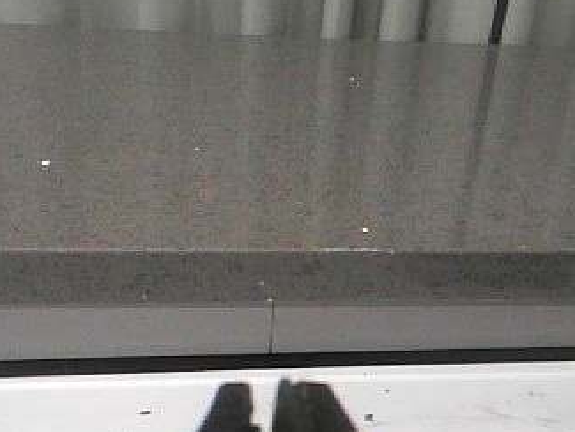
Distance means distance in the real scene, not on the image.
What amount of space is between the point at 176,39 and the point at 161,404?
64.8 cm

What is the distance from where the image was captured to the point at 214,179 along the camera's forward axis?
26.71 inches

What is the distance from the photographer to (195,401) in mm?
573

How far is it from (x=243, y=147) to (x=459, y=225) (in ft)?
0.70

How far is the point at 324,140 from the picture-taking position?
78.6 centimetres

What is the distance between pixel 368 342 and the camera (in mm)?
622

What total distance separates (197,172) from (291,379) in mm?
189

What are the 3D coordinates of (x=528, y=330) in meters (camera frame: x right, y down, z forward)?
(0.177, 0.084, 0.639)

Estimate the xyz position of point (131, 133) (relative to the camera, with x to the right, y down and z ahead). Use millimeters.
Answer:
(-137, -72, 764)

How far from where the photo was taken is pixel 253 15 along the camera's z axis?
1157mm

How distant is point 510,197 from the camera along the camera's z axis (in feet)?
2.25

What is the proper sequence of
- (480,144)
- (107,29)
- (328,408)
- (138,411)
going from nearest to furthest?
(328,408)
(138,411)
(480,144)
(107,29)

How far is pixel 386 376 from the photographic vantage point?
615mm

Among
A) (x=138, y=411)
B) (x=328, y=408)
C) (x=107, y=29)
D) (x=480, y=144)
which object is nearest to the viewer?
(x=328, y=408)

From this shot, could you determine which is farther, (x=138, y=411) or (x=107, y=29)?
(x=107, y=29)

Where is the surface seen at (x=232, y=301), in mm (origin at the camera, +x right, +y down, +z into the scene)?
(-37, 58, 585)

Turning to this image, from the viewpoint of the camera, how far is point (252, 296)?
58.5cm

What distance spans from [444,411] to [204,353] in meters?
0.17

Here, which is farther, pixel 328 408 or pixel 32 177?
pixel 32 177

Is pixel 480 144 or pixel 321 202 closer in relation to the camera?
pixel 321 202

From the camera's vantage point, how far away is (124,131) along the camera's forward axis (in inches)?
30.20

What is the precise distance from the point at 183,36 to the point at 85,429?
70.1 centimetres

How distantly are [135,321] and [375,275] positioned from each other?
167 mm
